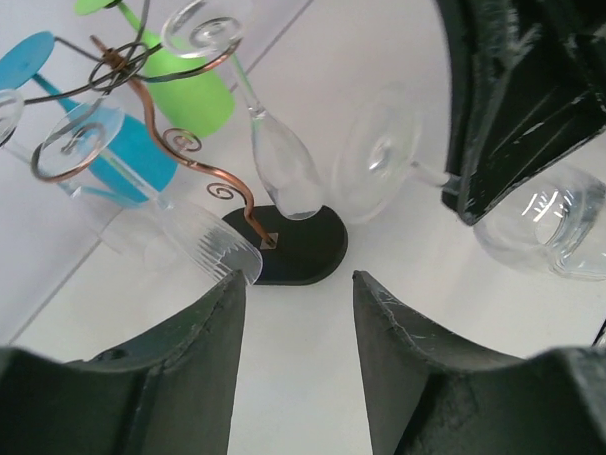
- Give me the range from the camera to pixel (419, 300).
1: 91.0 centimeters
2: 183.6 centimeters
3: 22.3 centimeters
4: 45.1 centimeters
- 4
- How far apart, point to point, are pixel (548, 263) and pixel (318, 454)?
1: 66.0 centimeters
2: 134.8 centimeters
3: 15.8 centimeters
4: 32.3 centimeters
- 4
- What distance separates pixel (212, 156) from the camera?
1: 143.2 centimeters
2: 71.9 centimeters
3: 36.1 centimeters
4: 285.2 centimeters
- 2
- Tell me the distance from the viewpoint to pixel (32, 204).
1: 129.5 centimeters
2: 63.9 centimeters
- 2
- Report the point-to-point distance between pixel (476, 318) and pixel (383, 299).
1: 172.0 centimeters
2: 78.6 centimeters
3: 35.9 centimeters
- 3
